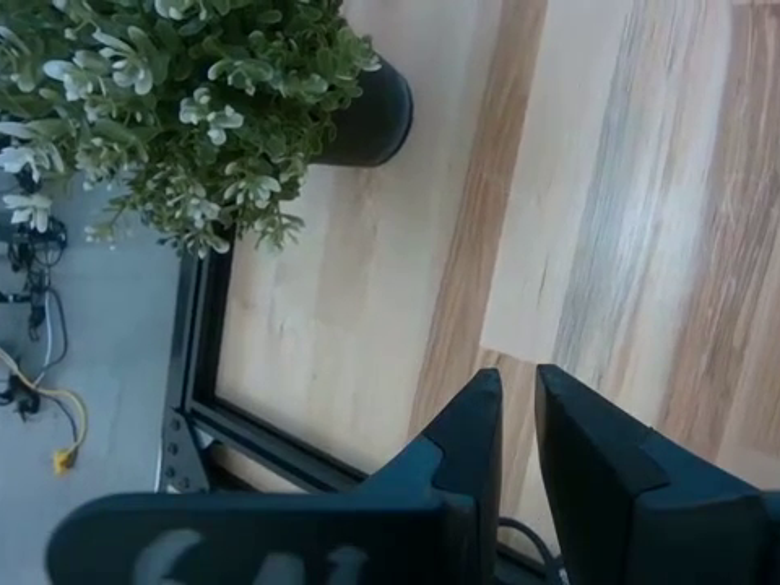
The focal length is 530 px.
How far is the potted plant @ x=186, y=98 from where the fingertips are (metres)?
Around 0.144 metres, I'd say.
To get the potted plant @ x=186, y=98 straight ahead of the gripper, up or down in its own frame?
It's up.
